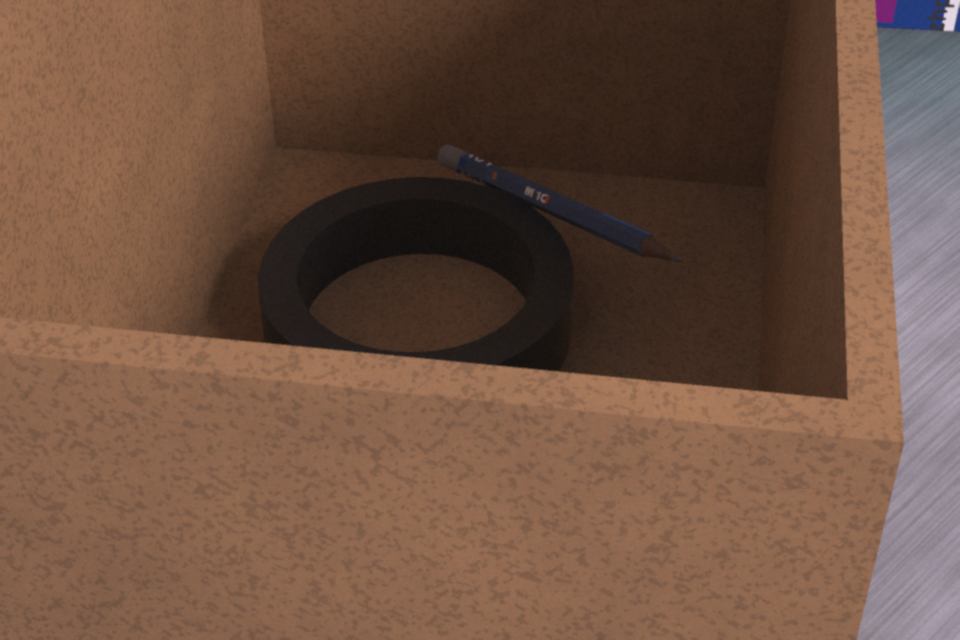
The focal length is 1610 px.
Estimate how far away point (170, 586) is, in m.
0.31
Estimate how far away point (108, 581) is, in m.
0.31
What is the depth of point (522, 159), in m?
0.59
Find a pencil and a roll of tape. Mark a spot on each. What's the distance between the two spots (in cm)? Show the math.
Pencil: at (555, 204), depth: about 52.8 cm
Roll of tape: at (423, 229), depth: about 55.1 cm
Gap in the image plane: about 4.5 cm
Depth gap = 55.1 - 52.8 = 2.3 cm
Straight-line distance = sqrt(gap in the image plane^2 + depth gap^2) = sqrt(4.5^2 + 2.3^2) = 5.1 cm
